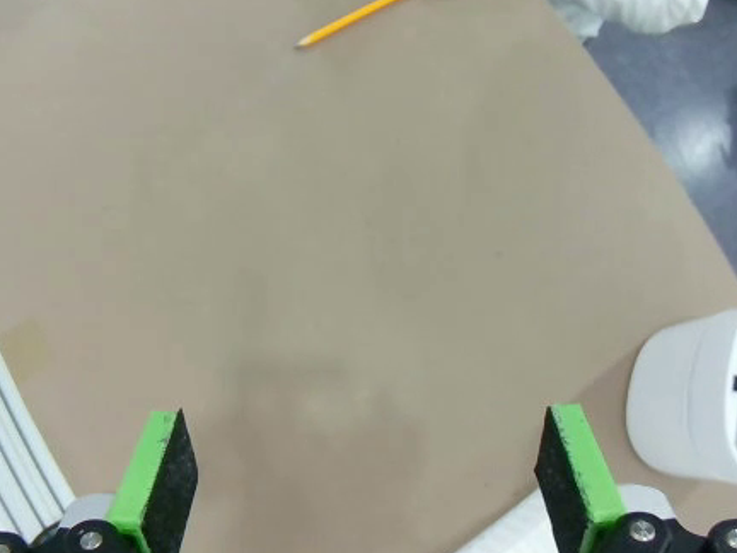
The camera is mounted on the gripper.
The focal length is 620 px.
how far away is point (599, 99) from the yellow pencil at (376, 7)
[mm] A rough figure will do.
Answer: 229 mm
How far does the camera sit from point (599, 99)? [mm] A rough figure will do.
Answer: 550 mm
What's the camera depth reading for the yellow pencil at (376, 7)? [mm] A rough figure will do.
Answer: 530 mm
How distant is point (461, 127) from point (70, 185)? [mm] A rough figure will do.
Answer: 334 mm
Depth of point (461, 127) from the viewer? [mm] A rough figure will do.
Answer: 523 mm
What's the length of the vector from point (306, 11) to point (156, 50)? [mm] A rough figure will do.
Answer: 140 mm
